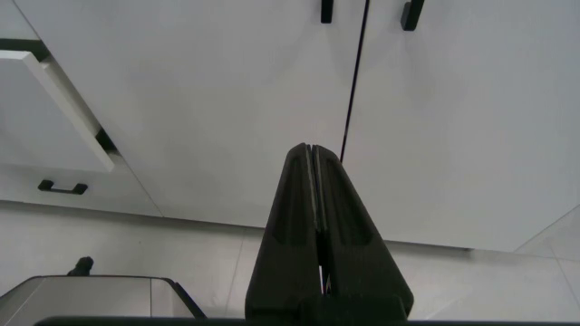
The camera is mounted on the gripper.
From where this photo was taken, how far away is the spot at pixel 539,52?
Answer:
About 0.300 m.
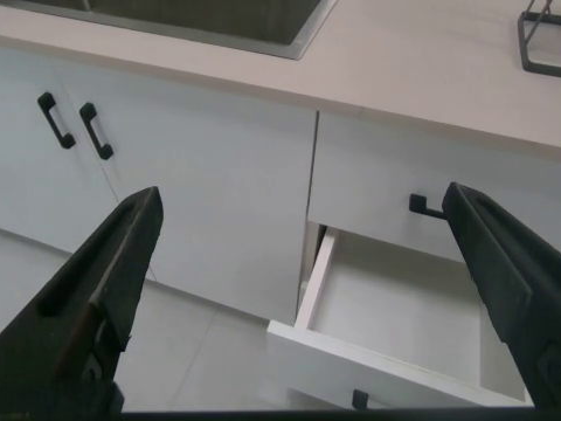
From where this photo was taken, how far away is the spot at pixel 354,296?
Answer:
About 0.697 m.
